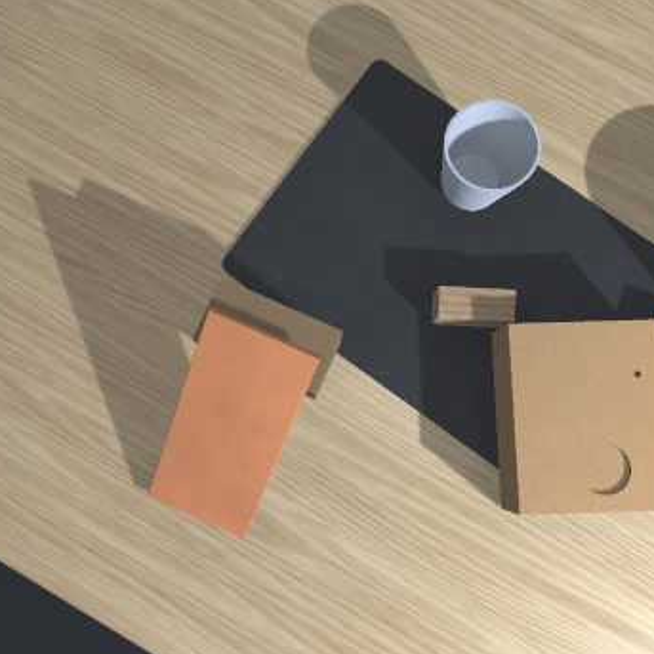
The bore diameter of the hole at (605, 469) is 4.6 cm.
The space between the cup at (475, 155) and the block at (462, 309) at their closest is 8.1 cm.
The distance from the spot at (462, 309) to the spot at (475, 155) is 17.1 cm.
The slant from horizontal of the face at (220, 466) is 32 degrees.
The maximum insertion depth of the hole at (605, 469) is 0.4 cm.
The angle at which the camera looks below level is 81 degrees.
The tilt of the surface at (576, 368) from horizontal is 0 degrees.
